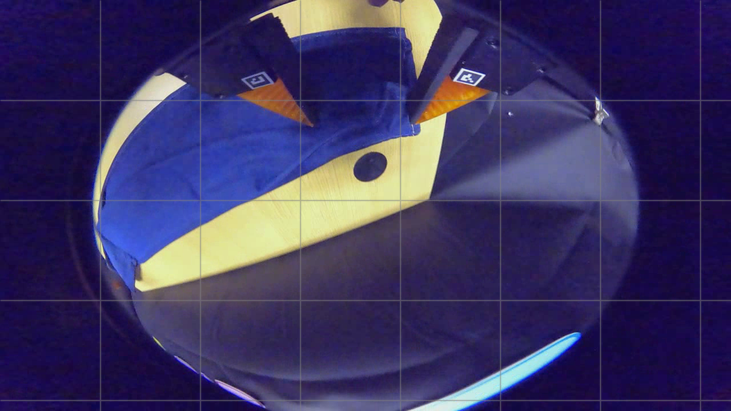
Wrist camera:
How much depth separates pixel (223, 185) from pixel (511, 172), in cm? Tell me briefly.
Roughly 15.4 centimetres farther from the camera.

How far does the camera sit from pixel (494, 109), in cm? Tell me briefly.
Maybe 34.5 centimetres.

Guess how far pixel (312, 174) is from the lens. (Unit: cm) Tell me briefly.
The camera is 25.1 centimetres from pixel (312, 174).

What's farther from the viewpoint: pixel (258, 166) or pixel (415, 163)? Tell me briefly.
It would be pixel (415, 163).

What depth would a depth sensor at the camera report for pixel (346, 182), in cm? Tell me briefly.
Pixel (346, 182) sits about 28.9 centimetres away.

